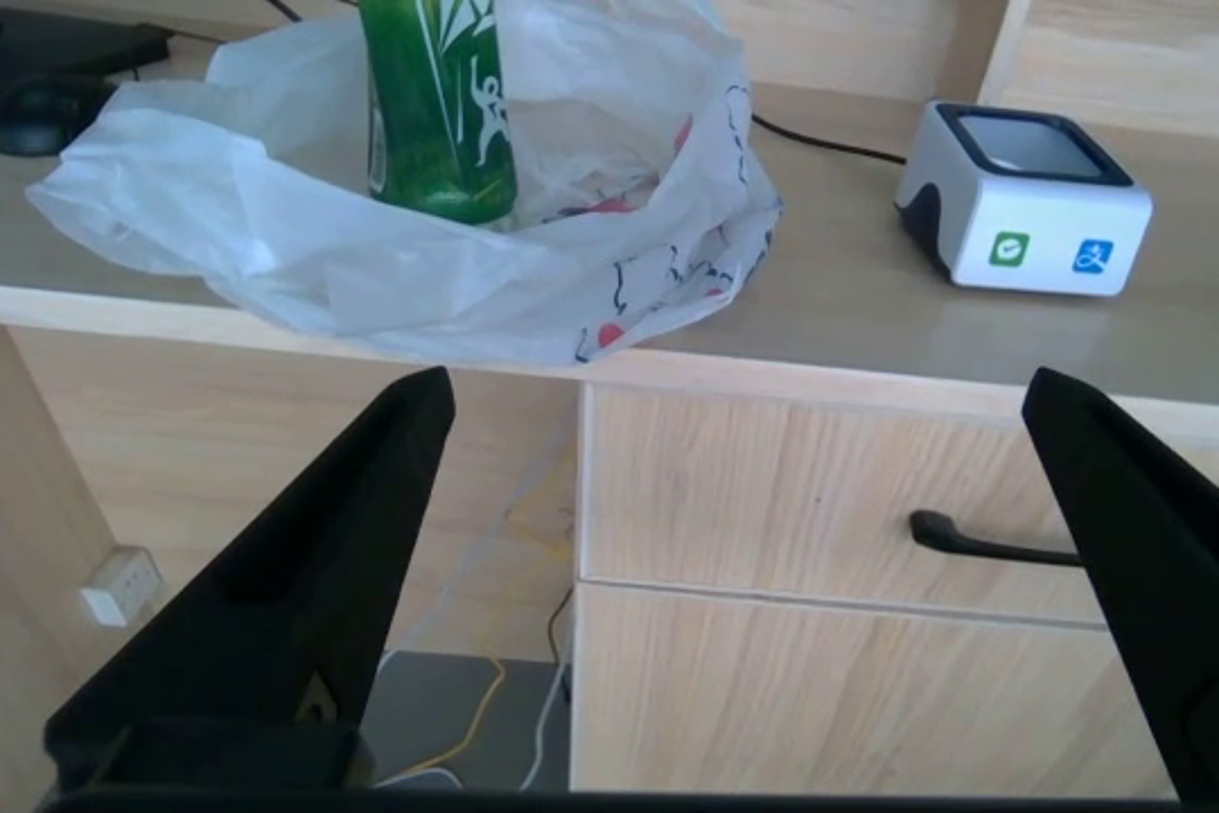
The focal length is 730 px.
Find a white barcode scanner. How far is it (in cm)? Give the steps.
Position in the image: (1023, 206)
Edges: (900, 187), (1149, 217)
Size in pixels = √((1149 - 900)² + (217 - 187)²) = 251 px
Physical size ≈ 13.0 cm
Depth = focal length × physical size / size in pixels = 730 × 13.0 / 251 = 37.8 cm
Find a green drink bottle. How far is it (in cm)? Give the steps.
Position in the image: (443, 161)
Edges: (371, 115), (503, 106)
Size in pixels = √((503 - 371)² + (115 - 106)²) = 132 px
Physical size ≈ 5.8 cm
Depth = focal length × physical size / size in pixels = 730 × 5.8 / 132 = 32.1 cm
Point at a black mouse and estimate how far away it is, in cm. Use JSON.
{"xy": [46, 109], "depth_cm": 39.2}
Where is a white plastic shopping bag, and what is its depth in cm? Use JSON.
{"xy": [206, 184], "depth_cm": 18.7}
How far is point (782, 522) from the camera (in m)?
0.379
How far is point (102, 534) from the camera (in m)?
0.981
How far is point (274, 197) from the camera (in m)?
0.186
